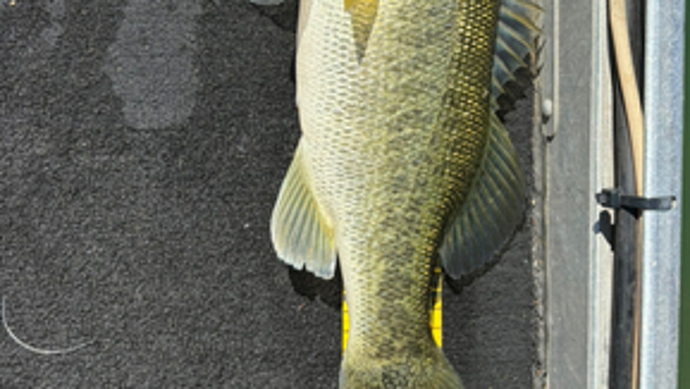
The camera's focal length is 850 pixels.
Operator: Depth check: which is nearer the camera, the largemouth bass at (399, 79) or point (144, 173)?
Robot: That's the largemouth bass at (399, 79).
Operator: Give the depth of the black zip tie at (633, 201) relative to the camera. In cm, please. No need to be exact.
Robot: Approximately 42 centimetres.
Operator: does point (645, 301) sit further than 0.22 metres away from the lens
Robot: yes
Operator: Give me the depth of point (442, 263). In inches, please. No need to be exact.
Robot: Roughly 19 inches from the viewpoint.
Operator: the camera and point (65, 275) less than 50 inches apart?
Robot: yes
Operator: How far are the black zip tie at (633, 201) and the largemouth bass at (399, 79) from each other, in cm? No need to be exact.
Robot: ~13 centimetres
